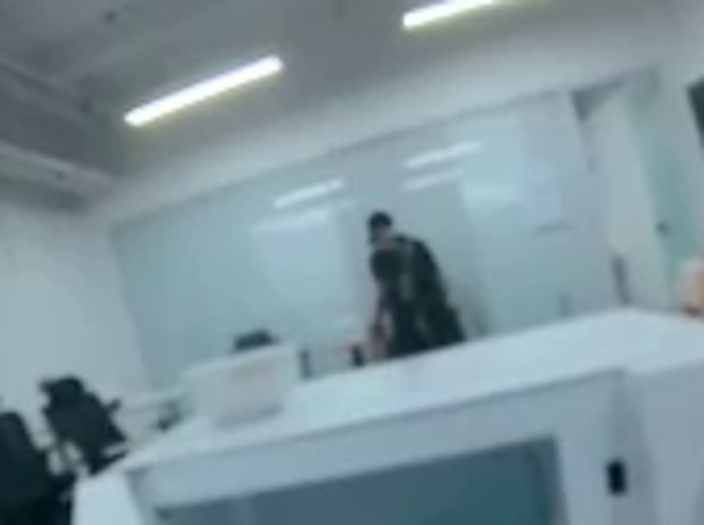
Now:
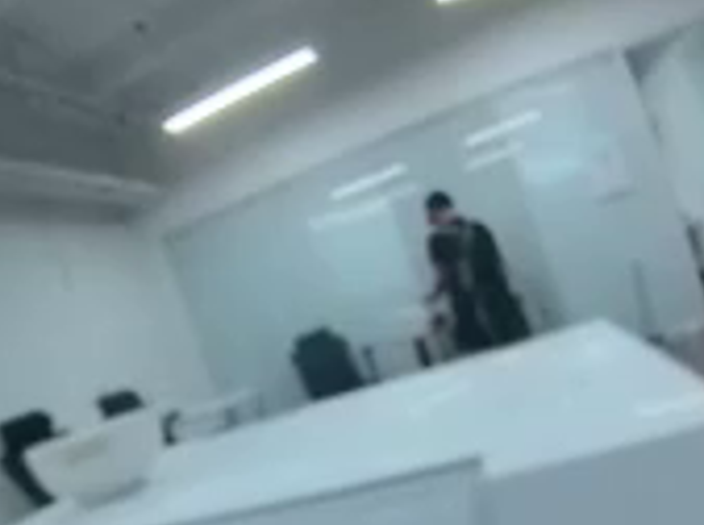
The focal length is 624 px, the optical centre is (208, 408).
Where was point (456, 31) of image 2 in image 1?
[414, 57]
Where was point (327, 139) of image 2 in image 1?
[277, 148]
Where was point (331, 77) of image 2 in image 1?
[291, 87]
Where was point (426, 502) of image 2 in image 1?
[564, 404]
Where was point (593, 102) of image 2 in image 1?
[536, 137]
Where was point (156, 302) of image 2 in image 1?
[98, 292]
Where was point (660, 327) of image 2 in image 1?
hidden
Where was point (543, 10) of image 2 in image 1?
[500, 46]
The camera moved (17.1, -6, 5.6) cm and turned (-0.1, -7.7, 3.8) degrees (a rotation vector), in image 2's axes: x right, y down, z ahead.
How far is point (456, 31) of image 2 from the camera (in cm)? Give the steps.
Match in image 1: (414, 57)
Lens distortion: too large to triangulate
Estimated depth ≈ 458.7 cm
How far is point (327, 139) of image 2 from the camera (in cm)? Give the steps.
Match in image 1: (277, 148)
Lens distortion: too large to triangulate
Estimated depth ≈ 522.1 cm
